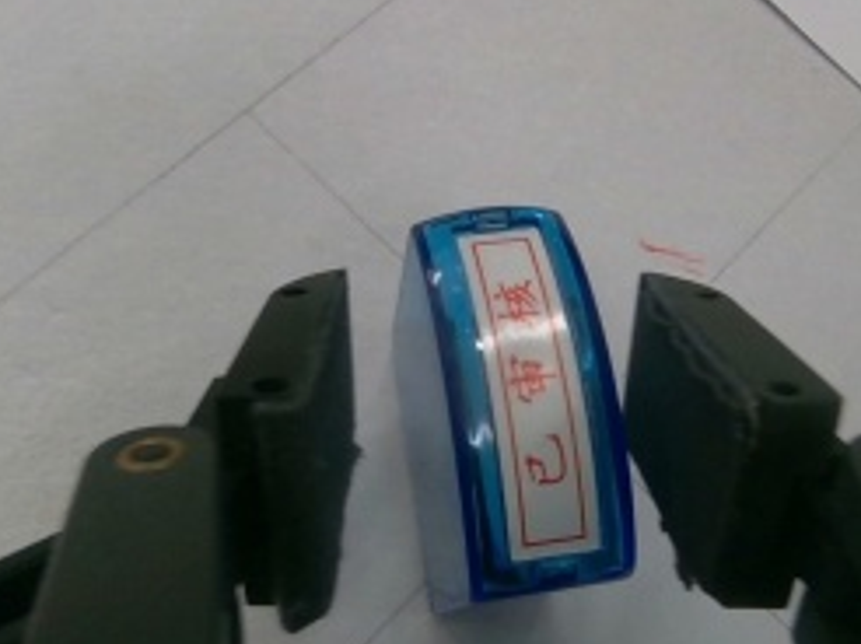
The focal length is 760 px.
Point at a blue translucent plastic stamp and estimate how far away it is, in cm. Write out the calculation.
Location: (509, 407)
Edge pixels: (480, 212), (538, 589)
Apparent size = √((538 - 480)² + (589 - 212)²) = 381 px
Real size ≈ 4.5 cm
Distance from the camera = focal length · real size / apparent size = 760 · 4.5 / 381 = 9.0 cm
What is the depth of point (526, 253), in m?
0.090
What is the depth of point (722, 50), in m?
0.166
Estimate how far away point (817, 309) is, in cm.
15.2
